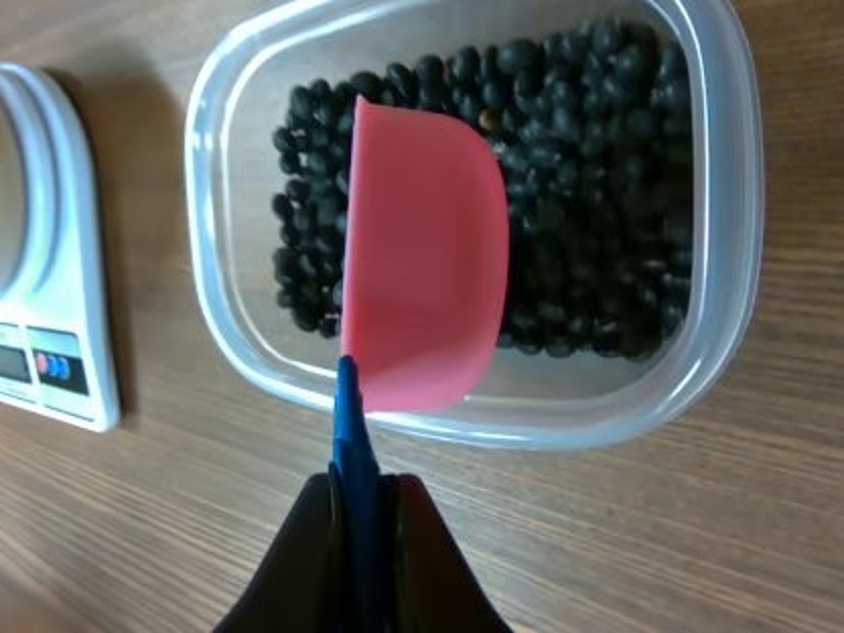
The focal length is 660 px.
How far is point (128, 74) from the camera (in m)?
0.355
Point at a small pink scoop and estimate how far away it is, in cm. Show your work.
Pixel: (427, 193)
Endpoints: (345, 253), (505, 262)
Span in pixels = √((505 - 345)² + (262 - 253)²) = 160 px
Physical span ≈ 3.2 cm
Distance = focal length × physical span / span in pixels = 660 × 3.2 / 160 = 13.2 cm
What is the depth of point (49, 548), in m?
0.478
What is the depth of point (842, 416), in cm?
17.4
